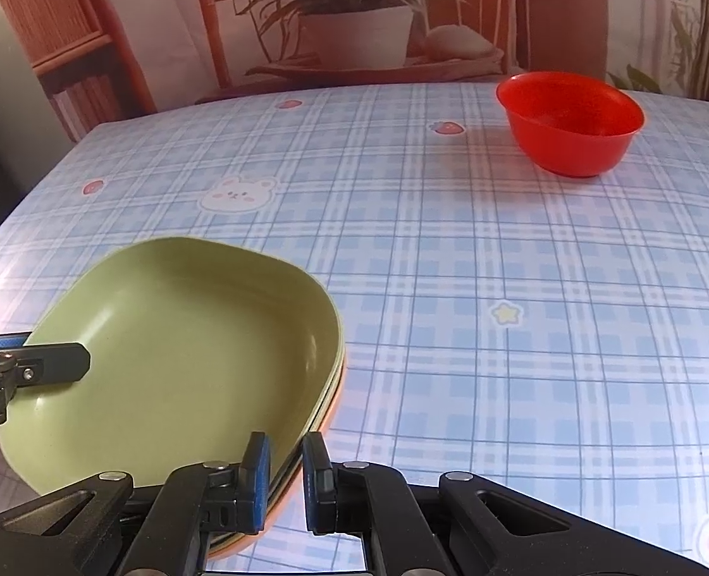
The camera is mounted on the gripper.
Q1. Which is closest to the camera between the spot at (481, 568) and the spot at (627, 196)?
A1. the spot at (481, 568)

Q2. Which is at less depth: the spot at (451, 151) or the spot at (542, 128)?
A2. the spot at (542, 128)

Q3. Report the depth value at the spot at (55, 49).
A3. roughly 0.568 metres

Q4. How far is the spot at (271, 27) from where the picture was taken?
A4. roughly 0.559 metres

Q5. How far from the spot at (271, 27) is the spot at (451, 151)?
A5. roughly 0.351 metres

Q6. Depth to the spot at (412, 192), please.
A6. roughly 0.342 metres

